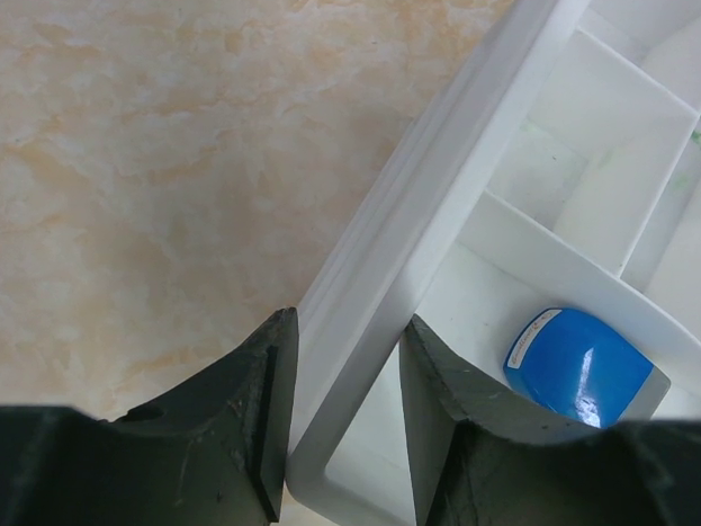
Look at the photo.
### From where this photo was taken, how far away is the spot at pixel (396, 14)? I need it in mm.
418 mm

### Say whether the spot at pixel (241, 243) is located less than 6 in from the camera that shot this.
no

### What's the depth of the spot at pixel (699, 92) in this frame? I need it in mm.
187 mm

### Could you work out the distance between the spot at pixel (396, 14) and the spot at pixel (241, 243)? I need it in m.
0.239 m

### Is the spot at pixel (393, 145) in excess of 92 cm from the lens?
no

